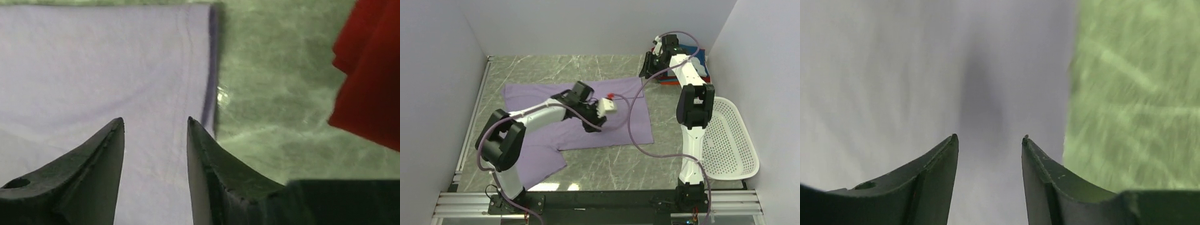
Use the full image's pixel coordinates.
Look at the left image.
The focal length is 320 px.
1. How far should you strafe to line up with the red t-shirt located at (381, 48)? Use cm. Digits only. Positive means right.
8.4
